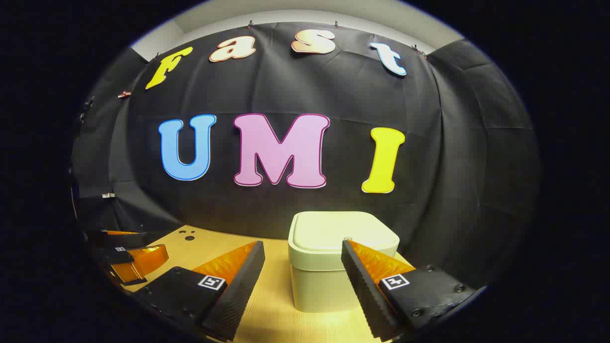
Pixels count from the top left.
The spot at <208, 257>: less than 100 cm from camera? Yes
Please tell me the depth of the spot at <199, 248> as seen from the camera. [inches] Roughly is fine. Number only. 21
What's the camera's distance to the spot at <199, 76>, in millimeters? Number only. 448
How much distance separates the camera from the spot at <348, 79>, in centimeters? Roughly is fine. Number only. 51
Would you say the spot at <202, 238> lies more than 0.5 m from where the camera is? Yes
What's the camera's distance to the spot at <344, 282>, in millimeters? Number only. 197
